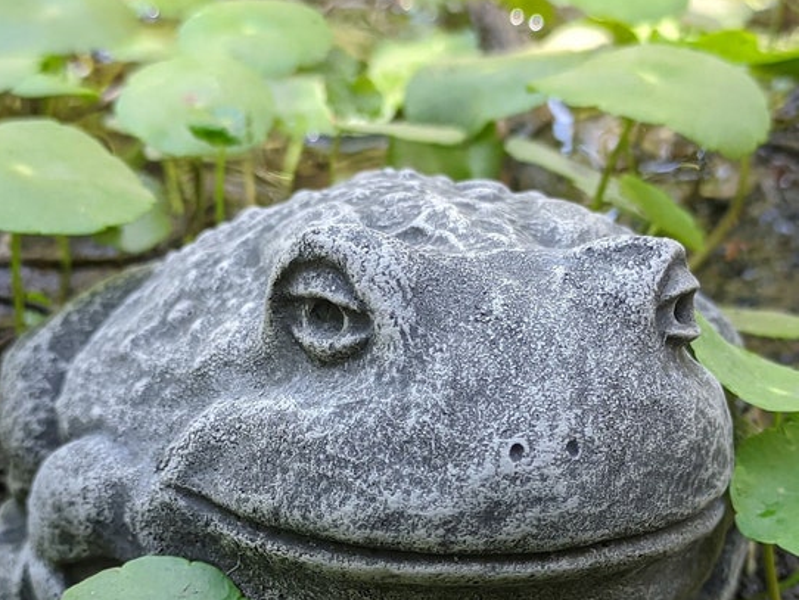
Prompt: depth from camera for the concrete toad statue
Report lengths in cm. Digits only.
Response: 30.7

